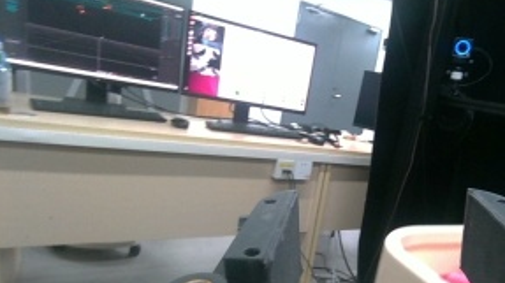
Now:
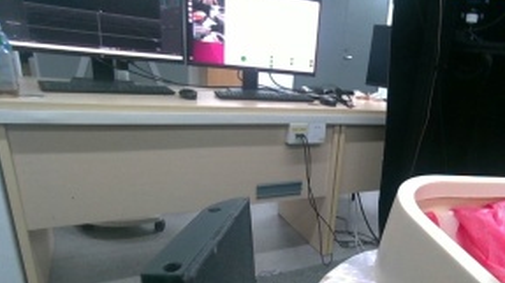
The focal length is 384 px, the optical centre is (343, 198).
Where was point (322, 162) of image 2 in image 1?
[306, 198]
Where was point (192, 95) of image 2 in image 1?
[184, 124]
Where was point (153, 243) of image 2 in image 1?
[126, 268]
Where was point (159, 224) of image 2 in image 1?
[134, 248]
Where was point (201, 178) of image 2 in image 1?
[184, 206]
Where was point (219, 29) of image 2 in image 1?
[215, 63]
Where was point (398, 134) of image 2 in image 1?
[382, 178]
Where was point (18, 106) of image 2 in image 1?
[8, 123]
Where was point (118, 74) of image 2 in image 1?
[110, 98]
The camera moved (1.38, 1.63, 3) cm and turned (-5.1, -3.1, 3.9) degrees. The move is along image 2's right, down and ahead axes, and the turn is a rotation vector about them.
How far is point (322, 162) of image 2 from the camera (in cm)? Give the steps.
In image 1: (306, 198)
Lens distortion: small
Without the rotation = (306, 198) rotated by (5.1, 3.1, -3.9) degrees = (326, 166)
Disparity in x = 326 - 322 = 4 px, too small to triangulate
Depth: about 167.3 cm
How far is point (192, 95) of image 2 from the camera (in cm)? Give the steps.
In image 1: (184, 124)
Lens distortion: small
Without the rotation = (184, 124) rotated by (5.1, 3.1, -3.9) degrees = (199, 100)
Disparity in x = 199 - 192 = 7 px, too small to triangulate
Depth: about 145.3 cm
